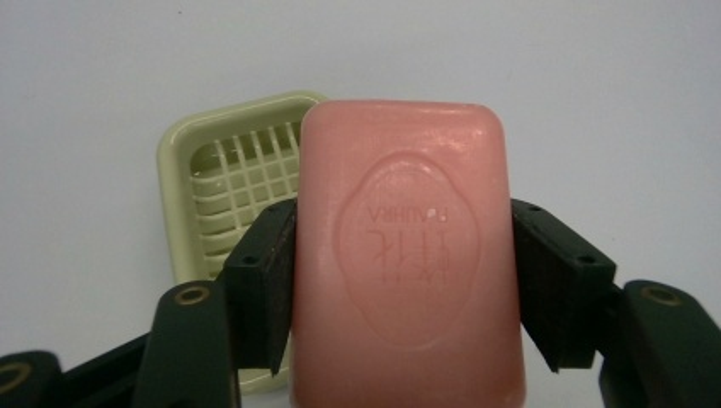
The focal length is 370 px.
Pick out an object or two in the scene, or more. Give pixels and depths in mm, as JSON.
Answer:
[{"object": "pink soap bar", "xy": [405, 255], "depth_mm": 75}, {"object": "soap dish", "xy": [232, 189], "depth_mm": 171}]

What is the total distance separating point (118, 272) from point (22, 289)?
0.04m

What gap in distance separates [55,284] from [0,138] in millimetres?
91

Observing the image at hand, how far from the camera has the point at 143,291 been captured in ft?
0.55

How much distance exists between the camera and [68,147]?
193mm

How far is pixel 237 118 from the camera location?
0.17 meters

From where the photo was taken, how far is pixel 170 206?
0.489 feet

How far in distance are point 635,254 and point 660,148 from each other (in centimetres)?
7.2

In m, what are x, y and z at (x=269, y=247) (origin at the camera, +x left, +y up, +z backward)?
(0.018, -0.008, -0.072)

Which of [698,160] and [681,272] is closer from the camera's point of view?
[681,272]

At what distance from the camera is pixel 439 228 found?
0.08 m

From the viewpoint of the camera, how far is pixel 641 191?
20.2 centimetres

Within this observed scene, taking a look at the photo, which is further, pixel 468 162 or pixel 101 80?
pixel 101 80

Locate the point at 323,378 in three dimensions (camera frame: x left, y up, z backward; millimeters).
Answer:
(7, -34, -71)

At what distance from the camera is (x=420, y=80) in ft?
0.73

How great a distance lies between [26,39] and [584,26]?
0.35 metres

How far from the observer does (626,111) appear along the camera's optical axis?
222mm

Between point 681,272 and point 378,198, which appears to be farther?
point 681,272
